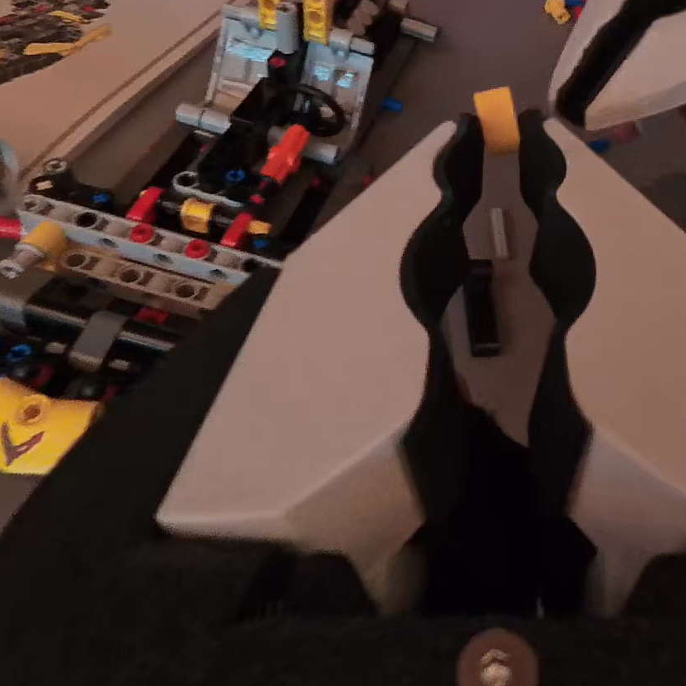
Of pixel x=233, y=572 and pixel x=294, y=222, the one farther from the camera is pixel x=294, y=222.
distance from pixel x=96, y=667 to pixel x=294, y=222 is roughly 7.1 in
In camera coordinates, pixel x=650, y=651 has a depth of 2.1 in.
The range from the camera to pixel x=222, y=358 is 3.5 in.
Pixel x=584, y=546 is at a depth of 6.9 in.
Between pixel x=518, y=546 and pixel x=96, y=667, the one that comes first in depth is pixel x=96, y=667.
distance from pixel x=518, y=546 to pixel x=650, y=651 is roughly 5.3 in
